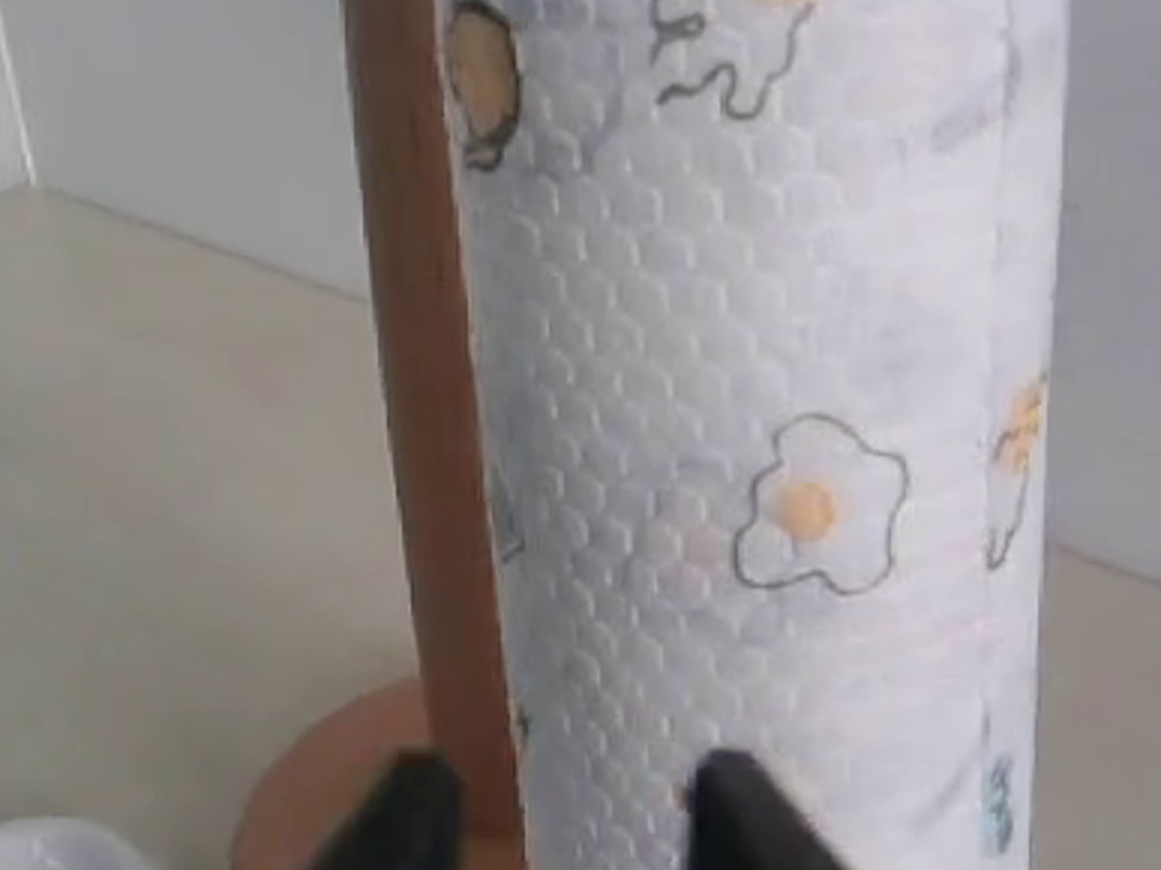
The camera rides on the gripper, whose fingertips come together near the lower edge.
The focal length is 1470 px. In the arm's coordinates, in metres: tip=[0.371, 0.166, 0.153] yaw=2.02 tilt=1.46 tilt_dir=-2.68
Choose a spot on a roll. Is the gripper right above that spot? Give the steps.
Roll: at (754, 61)
Spot straight below the gripper: below the picture
Error right in the picture ≈ 0.022 m
Error up in the picture ≈ 0.062 m
Picture right, in the arm's axes = (cos(yaw), sin(yaw)) = (cos(2.02), sin(2.02)) = (-0.434, 0.901)
Picture up, in the arm's axes = (-sin(yaw), cos(yaw)) = (-0.901, -0.434)
Move = error right * picture right + error up * picture up = 0.022 * (-0.434, 0.901) + 0.062 * (-0.901, -0.434) = (-0.065, -0.007) m
Goal = tip + move = (0.371, 0.166) + (-0.065, -0.007) = (0.306, 0.159) m
Distance to move = sqrt((-0.065)^2 + (-0.007)^2) = 0.065 m
Lined up (within 0.02 m)? 0.065 >= 0.02, so no
